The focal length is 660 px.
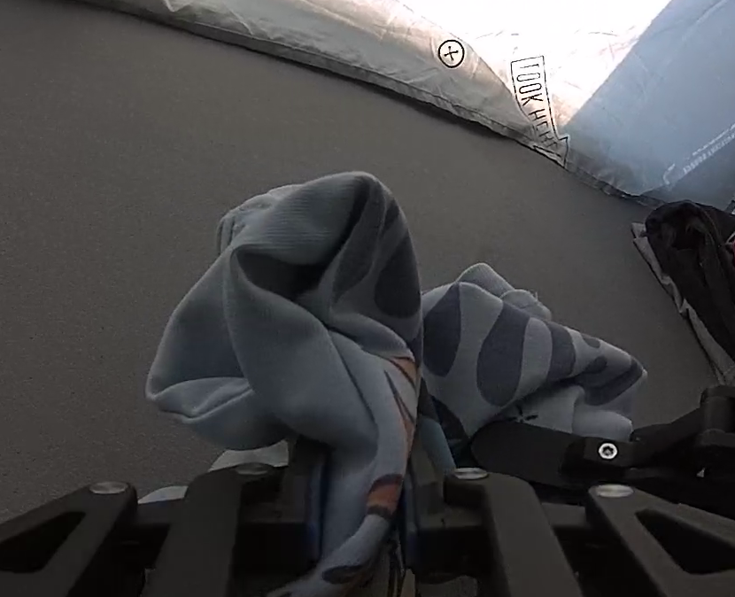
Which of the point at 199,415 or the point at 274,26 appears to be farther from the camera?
the point at 274,26

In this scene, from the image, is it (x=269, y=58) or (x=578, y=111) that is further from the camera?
(x=578, y=111)

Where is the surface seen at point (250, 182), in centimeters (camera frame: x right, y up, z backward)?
(-7.0, 7.0, -38.8)

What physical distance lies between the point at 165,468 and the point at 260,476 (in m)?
0.154

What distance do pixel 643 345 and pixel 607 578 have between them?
1.607 feet

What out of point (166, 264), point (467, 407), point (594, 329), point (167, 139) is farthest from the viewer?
point (594, 329)

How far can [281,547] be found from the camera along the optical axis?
0.315 feet

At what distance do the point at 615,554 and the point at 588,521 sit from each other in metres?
0.012

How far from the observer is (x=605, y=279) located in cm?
56.5

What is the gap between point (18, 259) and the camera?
0.864 ft

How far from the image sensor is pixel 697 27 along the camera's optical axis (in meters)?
0.603

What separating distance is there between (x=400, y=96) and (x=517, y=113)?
14.6 centimetres

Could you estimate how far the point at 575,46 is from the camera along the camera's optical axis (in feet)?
2.028

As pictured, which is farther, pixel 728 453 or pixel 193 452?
pixel 193 452

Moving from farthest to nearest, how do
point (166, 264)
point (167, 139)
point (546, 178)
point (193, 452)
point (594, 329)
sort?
1. point (546, 178)
2. point (594, 329)
3. point (167, 139)
4. point (166, 264)
5. point (193, 452)

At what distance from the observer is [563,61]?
24.93 inches

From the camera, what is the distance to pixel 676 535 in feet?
0.269

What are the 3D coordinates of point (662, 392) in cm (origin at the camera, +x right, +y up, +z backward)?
(23.9, -7.7, -49.3)

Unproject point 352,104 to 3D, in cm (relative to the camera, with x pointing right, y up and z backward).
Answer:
(-1.2, 16.0, -52.8)

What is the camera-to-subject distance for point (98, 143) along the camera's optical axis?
0.338 m

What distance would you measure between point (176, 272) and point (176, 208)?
4.6 cm

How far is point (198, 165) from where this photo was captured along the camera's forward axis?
371 millimetres

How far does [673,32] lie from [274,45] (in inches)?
16.62
